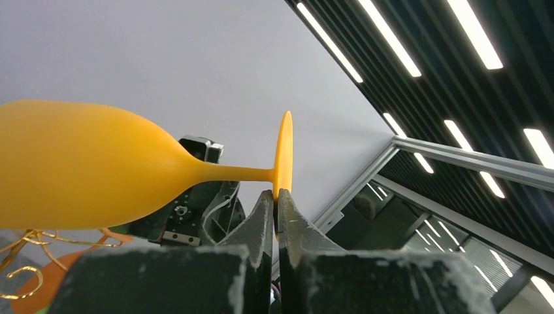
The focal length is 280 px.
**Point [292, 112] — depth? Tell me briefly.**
Along the camera's viewing axis, point [292, 112] is 0.8 meters out.

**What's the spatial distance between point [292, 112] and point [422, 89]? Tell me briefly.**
Straight-line distance, point [292, 112] to point [422, 89]: 2.3 meters.

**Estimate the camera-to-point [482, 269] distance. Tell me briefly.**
The depth of point [482, 269] is 3.6 meters.

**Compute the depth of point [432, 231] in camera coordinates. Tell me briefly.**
In this image, the depth of point [432, 231] is roughly 4.4 meters.

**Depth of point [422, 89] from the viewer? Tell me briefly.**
Seen from the camera, point [422, 89] lies at a depth of 2.7 meters.

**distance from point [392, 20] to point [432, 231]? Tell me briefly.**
As the crow flies, point [392, 20] to point [432, 231] is 3.5 meters.

